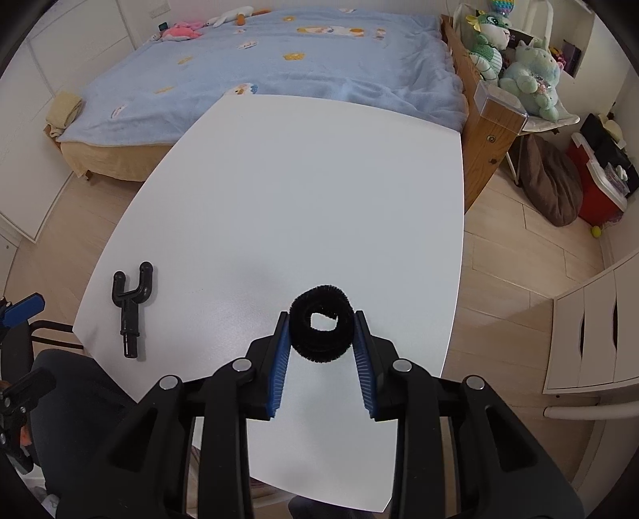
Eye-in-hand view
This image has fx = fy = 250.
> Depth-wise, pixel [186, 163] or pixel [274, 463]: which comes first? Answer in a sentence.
Pixel [274, 463] is closest.
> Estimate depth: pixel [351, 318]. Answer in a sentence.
Its depth is about 4.5 inches.
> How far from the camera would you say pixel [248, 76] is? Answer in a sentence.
Pixel [248, 76] sits about 17.3 inches away.
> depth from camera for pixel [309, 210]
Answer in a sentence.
Pixel [309, 210] sits about 7.8 inches away.
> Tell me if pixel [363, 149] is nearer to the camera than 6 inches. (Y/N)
N
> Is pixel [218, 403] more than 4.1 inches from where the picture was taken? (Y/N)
N
